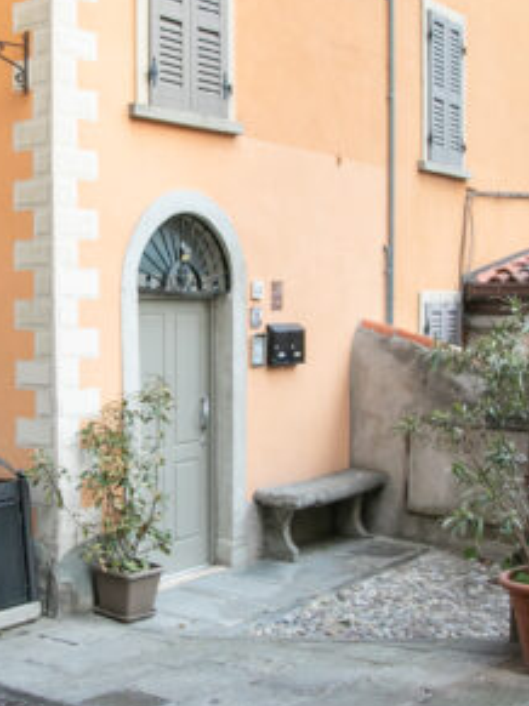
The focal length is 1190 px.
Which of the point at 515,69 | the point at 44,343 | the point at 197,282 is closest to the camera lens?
the point at 44,343

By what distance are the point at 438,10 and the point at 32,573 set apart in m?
7.51

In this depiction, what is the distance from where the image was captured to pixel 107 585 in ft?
24.9

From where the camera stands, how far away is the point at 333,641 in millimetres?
7325

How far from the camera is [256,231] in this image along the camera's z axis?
9.47m

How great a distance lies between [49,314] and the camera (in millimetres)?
7476

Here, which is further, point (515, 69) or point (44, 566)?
point (515, 69)

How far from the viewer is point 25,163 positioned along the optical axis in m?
7.57

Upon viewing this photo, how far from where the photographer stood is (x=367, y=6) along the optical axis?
1100cm

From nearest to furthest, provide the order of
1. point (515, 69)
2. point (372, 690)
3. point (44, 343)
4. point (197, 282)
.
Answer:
point (372, 690) < point (44, 343) < point (197, 282) < point (515, 69)

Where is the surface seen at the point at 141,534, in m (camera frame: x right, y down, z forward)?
(-0.79, 1.17, 7.67)

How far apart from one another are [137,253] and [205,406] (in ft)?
5.12

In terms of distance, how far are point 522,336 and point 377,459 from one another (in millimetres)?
3819

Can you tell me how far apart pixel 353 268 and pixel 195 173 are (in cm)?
253

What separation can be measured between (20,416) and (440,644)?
2956 mm

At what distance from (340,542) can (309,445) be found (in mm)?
845

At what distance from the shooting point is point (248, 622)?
786 cm

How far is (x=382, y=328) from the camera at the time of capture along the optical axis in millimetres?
10712

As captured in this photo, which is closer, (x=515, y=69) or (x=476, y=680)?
(x=476, y=680)

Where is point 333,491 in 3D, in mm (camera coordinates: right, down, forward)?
(542, 1105, 9676)

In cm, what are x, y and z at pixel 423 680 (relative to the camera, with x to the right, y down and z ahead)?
(81, 169, 634)

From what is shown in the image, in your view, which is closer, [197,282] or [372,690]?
[372,690]

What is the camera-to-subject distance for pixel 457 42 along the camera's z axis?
41.6ft
